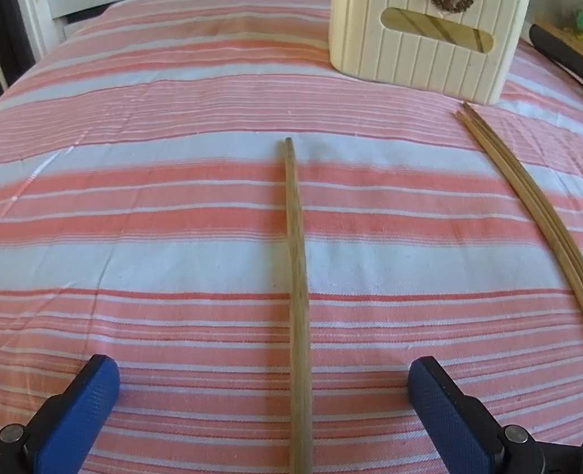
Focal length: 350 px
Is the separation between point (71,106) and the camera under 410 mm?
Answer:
yes
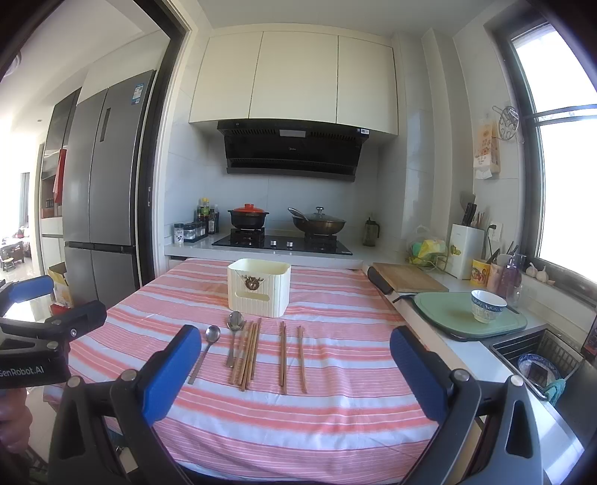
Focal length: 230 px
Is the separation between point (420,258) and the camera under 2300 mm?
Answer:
yes
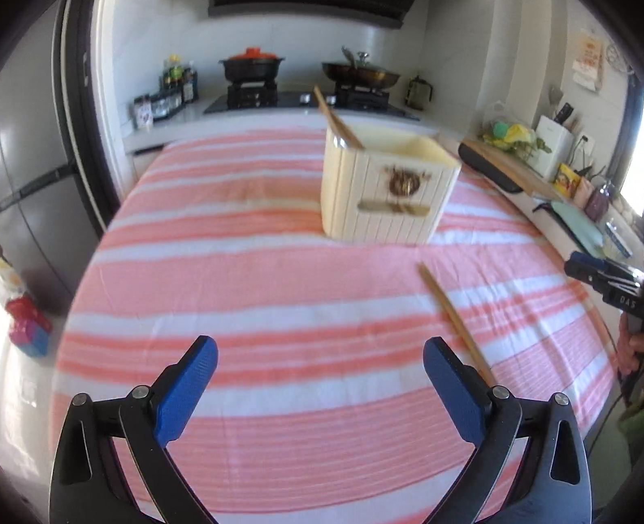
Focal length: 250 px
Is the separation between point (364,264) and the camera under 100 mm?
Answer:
no
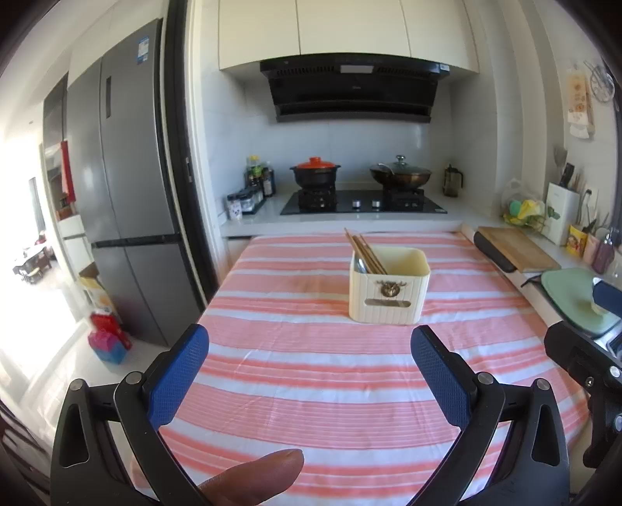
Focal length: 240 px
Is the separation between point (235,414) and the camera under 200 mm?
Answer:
no
